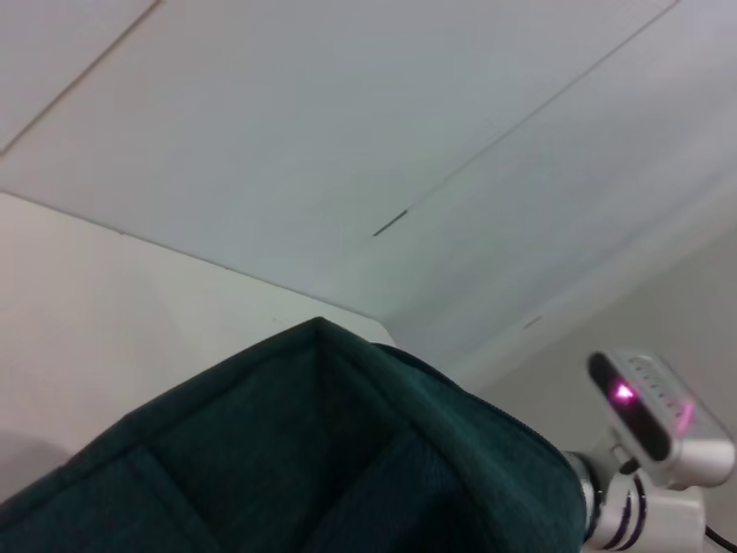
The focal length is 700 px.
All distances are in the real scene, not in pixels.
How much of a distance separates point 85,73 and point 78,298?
0.13 m

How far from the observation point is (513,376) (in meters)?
1.60

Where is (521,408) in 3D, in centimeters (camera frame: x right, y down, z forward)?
(36.0, 29.1, 158.8)

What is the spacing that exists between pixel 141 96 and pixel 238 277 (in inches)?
9.86

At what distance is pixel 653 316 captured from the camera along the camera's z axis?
1.51 metres

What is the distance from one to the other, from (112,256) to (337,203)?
8.30 inches

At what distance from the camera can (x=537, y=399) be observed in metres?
1.58

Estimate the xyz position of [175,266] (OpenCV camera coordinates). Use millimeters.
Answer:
(-146, -10, 554)

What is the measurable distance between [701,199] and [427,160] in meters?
0.74

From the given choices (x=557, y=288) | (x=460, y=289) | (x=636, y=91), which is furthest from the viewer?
(x=557, y=288)

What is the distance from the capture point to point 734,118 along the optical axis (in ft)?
3.01

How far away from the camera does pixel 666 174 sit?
98.1 centimetres

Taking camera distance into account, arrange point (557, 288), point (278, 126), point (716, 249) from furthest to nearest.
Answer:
1. point (716, 249)
2. point (557, 288)
3. point (278, 126)

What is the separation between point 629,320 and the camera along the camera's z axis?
1528mm

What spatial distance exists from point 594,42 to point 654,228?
2.200 ft

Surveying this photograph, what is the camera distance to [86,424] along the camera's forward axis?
1.222 feet

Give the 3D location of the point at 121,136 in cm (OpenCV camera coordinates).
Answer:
(-14.7, -8.7, 43.2)

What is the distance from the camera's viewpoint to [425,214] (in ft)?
2.40

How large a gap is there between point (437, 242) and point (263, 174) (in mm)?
319

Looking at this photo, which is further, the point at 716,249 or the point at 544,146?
the point at 716,249

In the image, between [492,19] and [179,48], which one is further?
[492,19]

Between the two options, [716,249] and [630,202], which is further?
[716,249]

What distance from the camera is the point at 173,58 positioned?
0.40 metres
